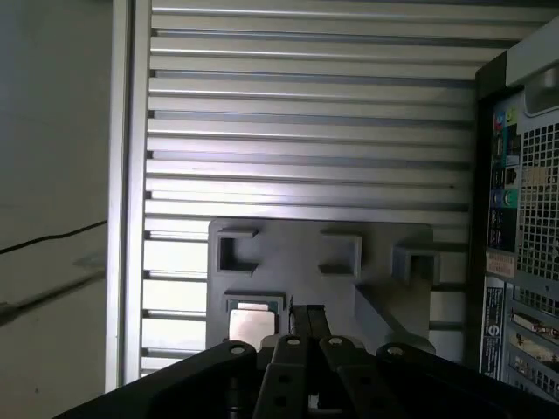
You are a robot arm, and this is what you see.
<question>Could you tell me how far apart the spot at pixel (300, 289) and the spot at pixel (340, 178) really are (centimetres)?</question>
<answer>11.5 cm</answer>
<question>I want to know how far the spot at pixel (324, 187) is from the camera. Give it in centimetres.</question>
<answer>33.9 cm</answer>
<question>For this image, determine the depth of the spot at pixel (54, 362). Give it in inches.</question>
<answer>47.8 in</answer>
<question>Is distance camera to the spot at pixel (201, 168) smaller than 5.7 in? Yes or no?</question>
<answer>No</answer>
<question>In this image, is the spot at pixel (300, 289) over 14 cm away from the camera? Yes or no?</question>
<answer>Yes</answer>
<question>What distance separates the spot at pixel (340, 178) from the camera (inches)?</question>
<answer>13.3 in</answer>
